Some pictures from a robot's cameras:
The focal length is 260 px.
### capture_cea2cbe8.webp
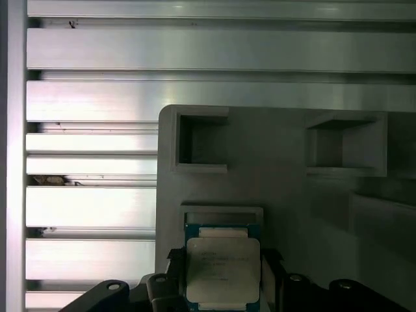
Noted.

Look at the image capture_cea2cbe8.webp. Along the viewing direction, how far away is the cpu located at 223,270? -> 5.6 inches.
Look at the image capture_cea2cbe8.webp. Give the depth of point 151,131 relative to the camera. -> 7.7 inches.
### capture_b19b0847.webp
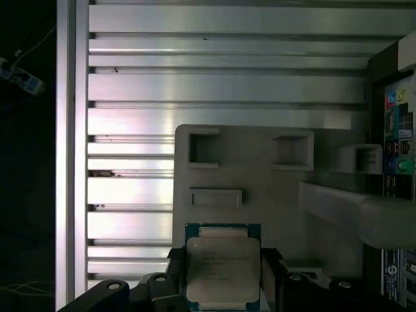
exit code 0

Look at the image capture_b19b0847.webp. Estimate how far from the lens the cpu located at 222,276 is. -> 5.7 inches.
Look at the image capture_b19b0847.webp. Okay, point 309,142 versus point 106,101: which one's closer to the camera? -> Point 309,142.
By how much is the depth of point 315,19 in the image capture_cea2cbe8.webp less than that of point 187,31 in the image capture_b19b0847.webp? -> 4.0 inches.
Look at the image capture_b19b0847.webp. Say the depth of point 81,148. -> 11.6 inches.
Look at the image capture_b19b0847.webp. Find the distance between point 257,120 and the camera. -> 11.6 inches.
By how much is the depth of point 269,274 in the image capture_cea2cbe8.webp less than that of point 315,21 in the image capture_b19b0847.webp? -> 6.6 inches.
